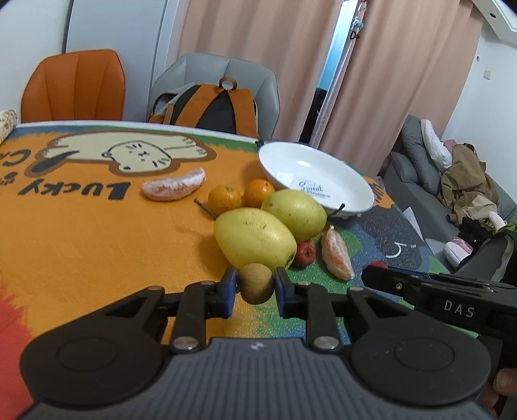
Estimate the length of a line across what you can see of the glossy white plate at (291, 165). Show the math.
Actual size ≈ 20.1 cm
Opposite edges: (258, 150), (373, 205)
Apparent size = √((373 - 258)² + (205 - 150)²) = 127 px
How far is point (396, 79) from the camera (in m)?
1.406
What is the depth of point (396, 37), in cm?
115.6
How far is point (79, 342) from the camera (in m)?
0.048
